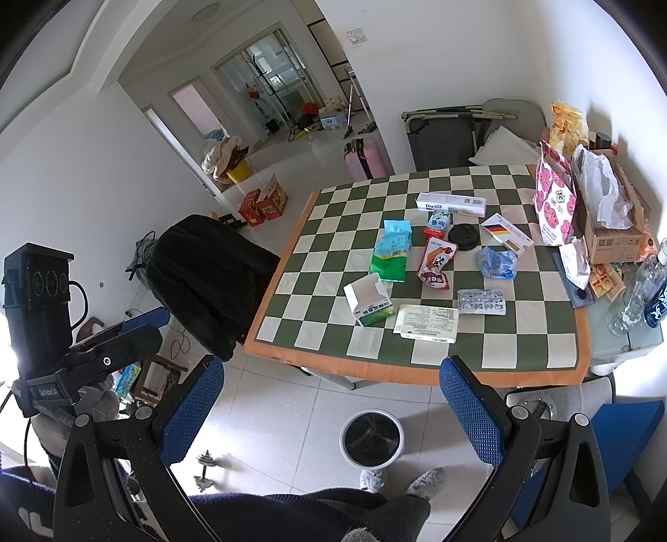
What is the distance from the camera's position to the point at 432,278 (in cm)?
57.5

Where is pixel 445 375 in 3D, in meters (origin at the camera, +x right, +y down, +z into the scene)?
(0.052, 0.042, 0.105)

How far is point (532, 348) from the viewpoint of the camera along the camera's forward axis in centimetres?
38.8

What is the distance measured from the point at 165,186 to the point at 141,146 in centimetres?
53.4

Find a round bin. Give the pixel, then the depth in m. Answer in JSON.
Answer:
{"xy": [371, 438], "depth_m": 0.950}

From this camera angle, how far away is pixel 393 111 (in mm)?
1226

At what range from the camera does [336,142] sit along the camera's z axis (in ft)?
9.82

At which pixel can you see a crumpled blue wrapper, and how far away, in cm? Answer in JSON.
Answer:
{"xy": [496, 262], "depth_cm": 50.6}

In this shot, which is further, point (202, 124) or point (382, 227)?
point (202, 124)

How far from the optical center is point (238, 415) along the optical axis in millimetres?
1402

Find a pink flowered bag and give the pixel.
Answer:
[555, 200]

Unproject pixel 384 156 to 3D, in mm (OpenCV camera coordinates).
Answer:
(399, -955, 1733)

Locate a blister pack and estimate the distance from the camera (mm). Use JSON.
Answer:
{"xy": [482, 302], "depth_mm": 486}

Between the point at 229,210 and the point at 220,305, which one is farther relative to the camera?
the point at 229,210

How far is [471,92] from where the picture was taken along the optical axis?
93.6 cm

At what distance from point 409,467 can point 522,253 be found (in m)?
0.99

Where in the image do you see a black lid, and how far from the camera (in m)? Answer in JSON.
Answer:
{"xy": [464, 236], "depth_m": 0.593}

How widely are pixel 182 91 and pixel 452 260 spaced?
4915 mm

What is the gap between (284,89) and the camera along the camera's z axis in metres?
3.50

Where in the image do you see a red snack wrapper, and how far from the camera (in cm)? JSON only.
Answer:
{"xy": [436, 263], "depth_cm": 59.3}

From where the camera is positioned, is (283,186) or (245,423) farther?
(283,186)

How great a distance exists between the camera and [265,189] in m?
2.32

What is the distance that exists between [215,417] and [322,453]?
0.83 metres
